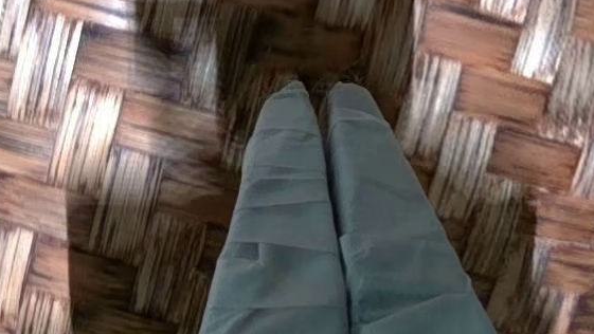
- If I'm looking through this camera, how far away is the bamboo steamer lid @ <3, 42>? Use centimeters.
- 15.3 cm
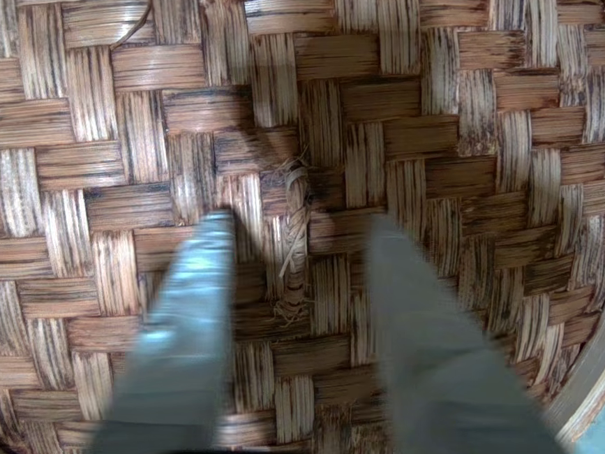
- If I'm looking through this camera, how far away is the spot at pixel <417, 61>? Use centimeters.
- 14.3 cm
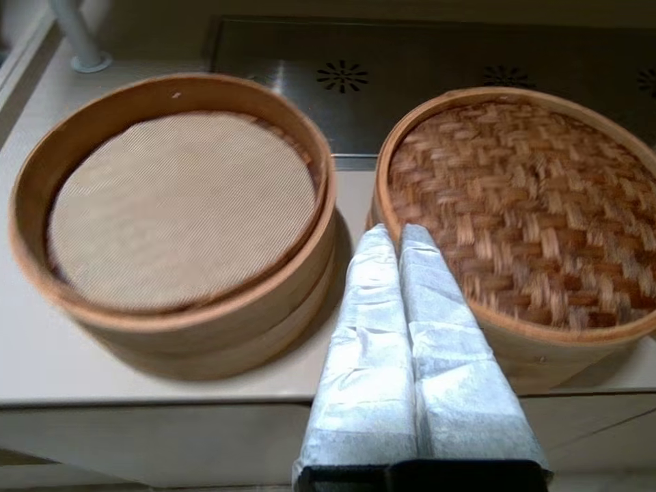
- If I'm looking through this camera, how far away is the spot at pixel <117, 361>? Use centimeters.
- 41.5 cm
